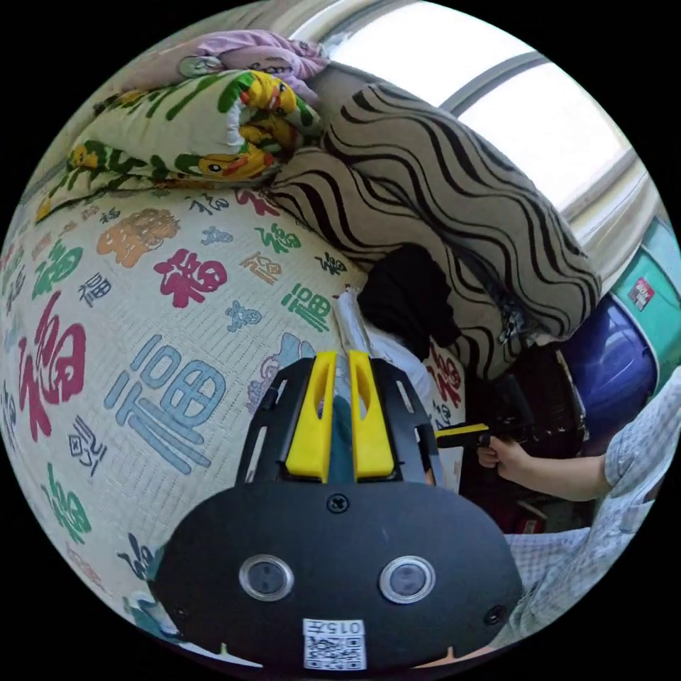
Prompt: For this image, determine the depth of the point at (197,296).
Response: The camera is 11.2 in from the point at (197,296).

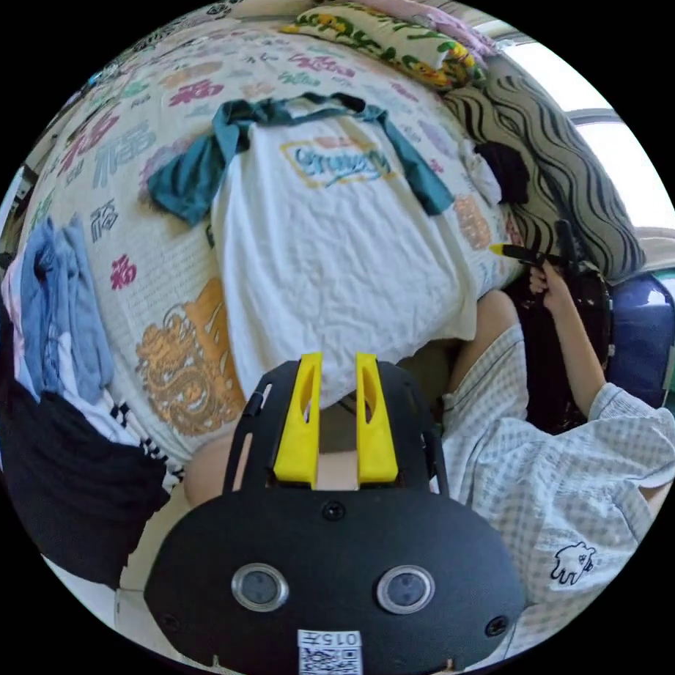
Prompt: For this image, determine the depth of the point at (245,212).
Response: The camera is 10.5 in from the point at (245,212).

